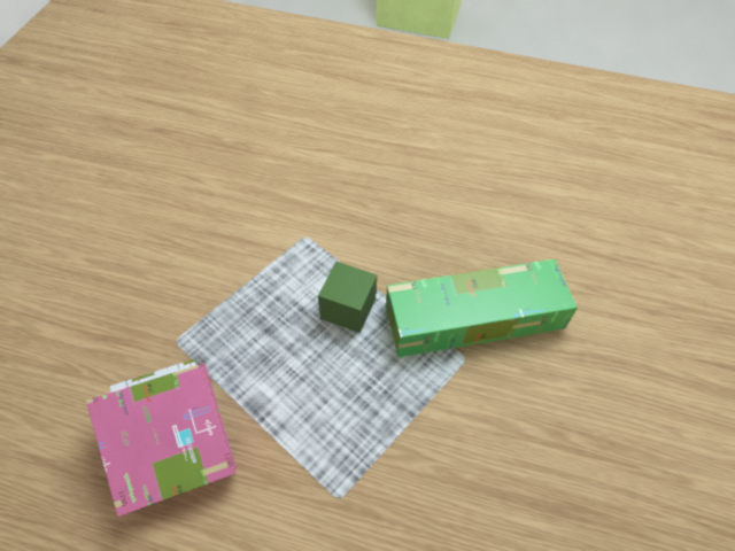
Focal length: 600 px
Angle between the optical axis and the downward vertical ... 35°
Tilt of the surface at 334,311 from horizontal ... 90°
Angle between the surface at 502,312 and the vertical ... 90°
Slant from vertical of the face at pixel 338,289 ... 90°
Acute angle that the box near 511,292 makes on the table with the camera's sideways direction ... 11°
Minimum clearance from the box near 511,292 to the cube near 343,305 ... 15 mm
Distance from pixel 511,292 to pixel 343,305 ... 198 mm
